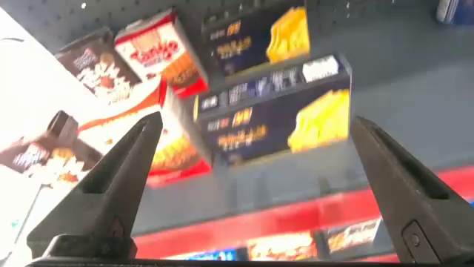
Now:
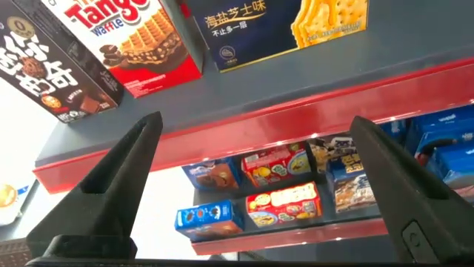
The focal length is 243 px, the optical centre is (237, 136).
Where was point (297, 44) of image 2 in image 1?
[292, 149]
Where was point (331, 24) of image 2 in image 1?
[320, 138]
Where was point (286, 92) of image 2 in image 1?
[285, 200]
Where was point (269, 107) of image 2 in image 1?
[273, 214]
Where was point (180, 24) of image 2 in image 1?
[195, 142]
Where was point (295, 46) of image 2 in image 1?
[291, 151]
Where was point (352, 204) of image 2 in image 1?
[344, 247]
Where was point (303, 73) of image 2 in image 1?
[298, 181]
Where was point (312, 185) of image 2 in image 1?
[307, 231]
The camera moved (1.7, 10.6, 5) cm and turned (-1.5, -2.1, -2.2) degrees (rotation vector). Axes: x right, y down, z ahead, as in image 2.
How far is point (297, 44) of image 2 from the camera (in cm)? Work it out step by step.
Same point in image 1: (292, 149)
Lens distortion: small
Corrected for the turn = (292, 149) rotated by (1.5, 2.1, 2.2) degrees = (301, 145)
Parallax in y = 145 - 44 = 101 px
Pixels from centre = 145 - 136 = 9 px
Depth = (focal length * move down - pixels from centre * move ahead) / parallax = (243 * 10.6 - 9 * 5) / 101 = (2575.8 - 45) / 101 = 2530.8 / 101 = 25.1 cm
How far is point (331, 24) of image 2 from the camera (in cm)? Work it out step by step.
Same point in image 1: (320, 138)
Lens distortion: small
Corrected for the turn = (320, 138) rotated by (1.5, 2.1, 2.2) degrees = (330, 135)
Parallax in y = 135 - 24 = 111 px
Pixels from centre = 135 - 136 = -1 px
Depth = (focal length * move down - pixels from centre * move ahead) / parallax = (243 * 10.6 - (-1) * 5) / 111 = (2575.8 - (-5)) / 111 = 2580.8 / 111 = 23.3 cm
